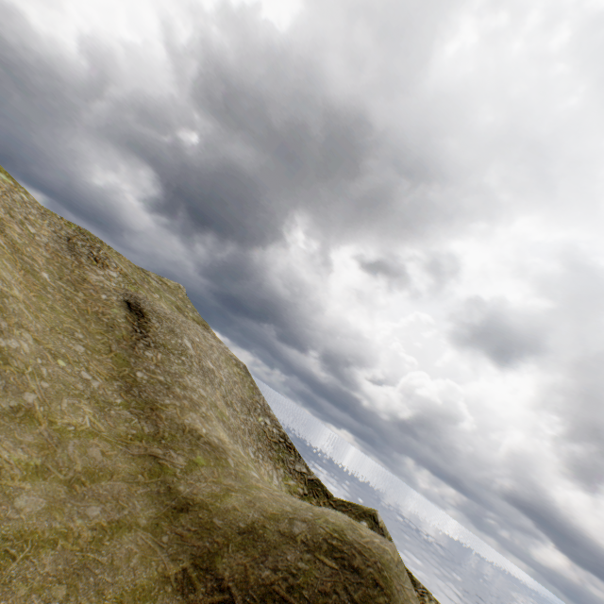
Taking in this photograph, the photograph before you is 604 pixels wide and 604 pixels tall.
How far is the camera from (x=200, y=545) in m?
14.3

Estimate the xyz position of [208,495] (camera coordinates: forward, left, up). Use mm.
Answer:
(17625, 5480, -11319)

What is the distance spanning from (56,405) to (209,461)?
995 cm

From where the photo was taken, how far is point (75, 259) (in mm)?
34562

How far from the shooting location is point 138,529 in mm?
13703

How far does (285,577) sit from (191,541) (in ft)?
15.5

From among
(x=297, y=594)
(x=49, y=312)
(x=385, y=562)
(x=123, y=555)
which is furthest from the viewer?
(x=49, y=312)

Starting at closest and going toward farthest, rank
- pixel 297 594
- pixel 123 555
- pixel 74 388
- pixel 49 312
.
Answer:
pixel 123 555
pixel 297 594
pixel 74 388
pixel 49 312

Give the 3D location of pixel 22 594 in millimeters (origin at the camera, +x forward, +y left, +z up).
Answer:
(9328, 8643, -9022)

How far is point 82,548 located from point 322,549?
1102 centimetres

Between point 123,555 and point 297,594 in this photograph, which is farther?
point 297,594

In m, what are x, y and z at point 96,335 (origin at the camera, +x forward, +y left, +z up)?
(26.30, 17.87, -2.92)

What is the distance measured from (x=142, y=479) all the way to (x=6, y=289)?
14.3 m

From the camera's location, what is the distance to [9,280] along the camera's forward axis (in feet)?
65.0

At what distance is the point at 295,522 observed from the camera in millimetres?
17266

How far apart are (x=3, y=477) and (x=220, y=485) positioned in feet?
36.1

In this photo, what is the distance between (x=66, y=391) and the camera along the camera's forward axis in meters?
17.9

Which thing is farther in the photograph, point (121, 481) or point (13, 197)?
point (13, 197)

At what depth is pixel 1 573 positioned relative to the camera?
931 centimetres

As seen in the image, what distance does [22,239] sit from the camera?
27344mm

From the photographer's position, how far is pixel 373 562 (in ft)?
52.1

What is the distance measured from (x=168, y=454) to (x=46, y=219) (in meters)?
35.1

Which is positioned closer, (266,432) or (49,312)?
(49,312)
